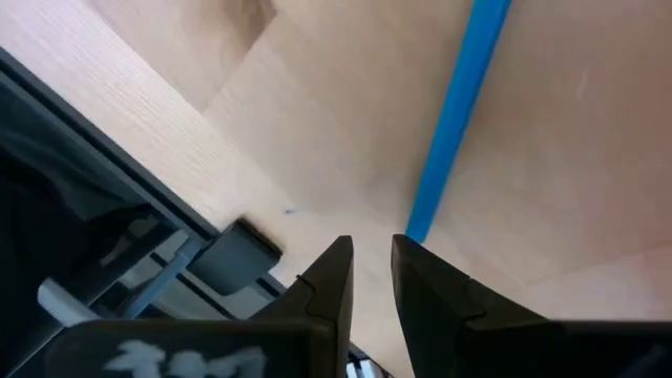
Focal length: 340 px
Can you tell how far the spot at pixel column 639, row 104 is from the camera, in mm? Number only.

78

From where this photo was taken, how far away is the black frame rail at pixel column 110, row 156, in mm? Number only.

147

Tell me the distance from the camera to the spot at pixel column 67, row 42. Answer in mm. Number only.

117

Between the spot at pixel column 639, row 104 and the black frame rail at pixel column 110, row 156, how far is it, in mm? Number only.

184

So how far away from us is the spot at pixel column 281, row 261 in this picture, in mm? Number only.

154

Is the spot at pixel column 193, row 24 further back in the scene than the spot at pixel column 366, row 267? Return a boolean.

false

In the actual world, the spot at pixel column 366, row 267 is how far from the spot at pixel column 281, row 261, in mm? Number only.

40

What's the depth of the spot at pixel column 340, row 131 in this frame, in mm? Number only.

106

